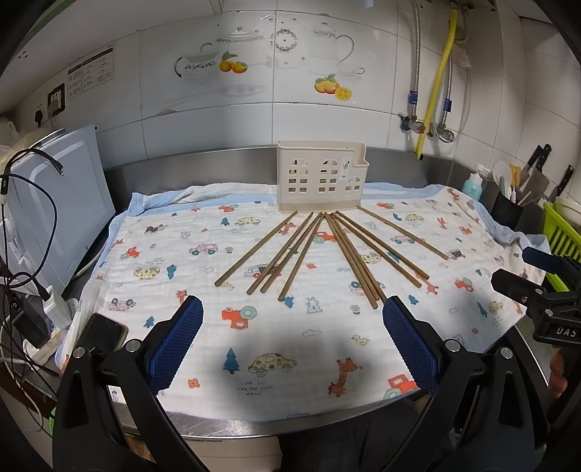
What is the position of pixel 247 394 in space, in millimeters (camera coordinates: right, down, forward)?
(-47, 164, 184)

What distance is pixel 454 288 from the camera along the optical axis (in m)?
0.302

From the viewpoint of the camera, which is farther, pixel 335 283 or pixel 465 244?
pixel 465 244

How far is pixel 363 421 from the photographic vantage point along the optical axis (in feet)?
0.524

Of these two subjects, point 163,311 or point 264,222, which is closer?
point 163,311

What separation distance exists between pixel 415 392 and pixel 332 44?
676mm

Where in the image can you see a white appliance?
(62,203)

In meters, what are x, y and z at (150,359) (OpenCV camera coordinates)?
(-0.050, 0.044, 0.058)

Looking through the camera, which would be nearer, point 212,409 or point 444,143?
point 212,409

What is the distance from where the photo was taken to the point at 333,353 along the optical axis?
228mm

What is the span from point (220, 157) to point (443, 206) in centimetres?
62.6

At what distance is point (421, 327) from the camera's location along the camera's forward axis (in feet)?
0.248

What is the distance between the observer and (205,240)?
38.5 cm

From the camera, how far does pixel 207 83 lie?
39.9 cm

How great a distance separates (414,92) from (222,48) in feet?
1.652

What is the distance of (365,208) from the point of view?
19.91 inches

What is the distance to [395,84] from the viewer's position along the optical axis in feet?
1.542

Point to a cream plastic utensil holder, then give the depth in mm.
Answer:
(321,176), 435 mm

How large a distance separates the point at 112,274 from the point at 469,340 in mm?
579

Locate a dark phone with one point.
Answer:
(104,332)
